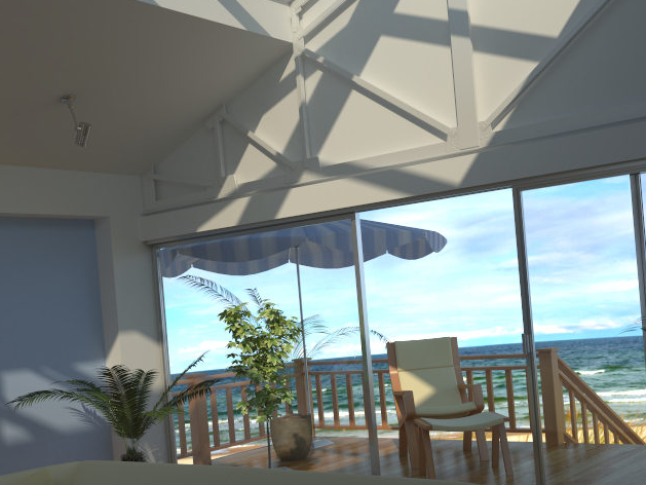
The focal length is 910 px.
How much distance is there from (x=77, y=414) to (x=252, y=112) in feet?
9.06

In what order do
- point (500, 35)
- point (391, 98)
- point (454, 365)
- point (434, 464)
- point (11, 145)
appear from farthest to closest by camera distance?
point (454, 365) → point (434, 464) → point (11, 145) → point (391, 98) → point (500, 35)

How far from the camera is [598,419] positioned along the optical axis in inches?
205

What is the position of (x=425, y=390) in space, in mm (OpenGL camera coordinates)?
(878, -1268, -7691)

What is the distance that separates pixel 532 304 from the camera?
217 inches

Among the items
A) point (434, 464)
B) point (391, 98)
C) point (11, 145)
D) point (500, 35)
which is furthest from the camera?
point (434, 464)

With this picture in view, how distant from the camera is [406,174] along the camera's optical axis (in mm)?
6028

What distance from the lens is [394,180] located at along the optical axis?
6.09 m

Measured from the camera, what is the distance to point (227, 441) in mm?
7276

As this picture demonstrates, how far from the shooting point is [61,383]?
6.83 meters

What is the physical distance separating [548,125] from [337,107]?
1.69 metres

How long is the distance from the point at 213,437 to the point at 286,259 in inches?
65.2

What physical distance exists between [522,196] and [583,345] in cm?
99

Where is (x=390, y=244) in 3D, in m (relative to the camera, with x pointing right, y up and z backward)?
(0.58, -0.01, -7.79)

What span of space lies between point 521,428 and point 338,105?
328cm

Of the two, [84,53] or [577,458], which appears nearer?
[577,458]

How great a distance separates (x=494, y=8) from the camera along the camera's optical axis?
18.8 ft

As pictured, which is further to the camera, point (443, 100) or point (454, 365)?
point (454, 365)

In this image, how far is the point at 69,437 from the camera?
7.24m

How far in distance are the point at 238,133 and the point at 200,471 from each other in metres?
3.69

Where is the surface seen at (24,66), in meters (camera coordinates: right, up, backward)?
(-1.85, 1.09, -5.88)

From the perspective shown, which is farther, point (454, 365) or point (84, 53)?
point (454, 365)

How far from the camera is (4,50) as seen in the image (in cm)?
567
